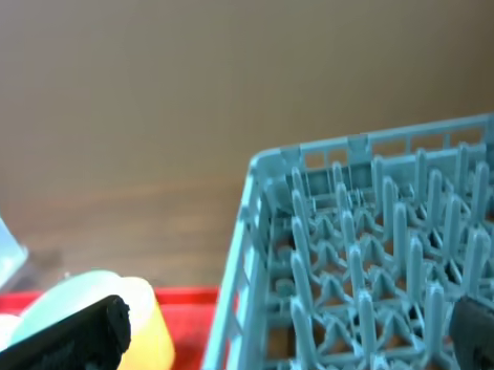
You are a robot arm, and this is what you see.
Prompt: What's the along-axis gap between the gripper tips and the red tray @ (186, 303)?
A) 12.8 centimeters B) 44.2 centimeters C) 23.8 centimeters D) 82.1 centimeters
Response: C

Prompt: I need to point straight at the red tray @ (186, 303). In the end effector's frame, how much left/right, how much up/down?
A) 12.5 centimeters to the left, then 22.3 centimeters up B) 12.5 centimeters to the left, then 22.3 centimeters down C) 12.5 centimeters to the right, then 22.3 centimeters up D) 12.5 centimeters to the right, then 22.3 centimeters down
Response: B

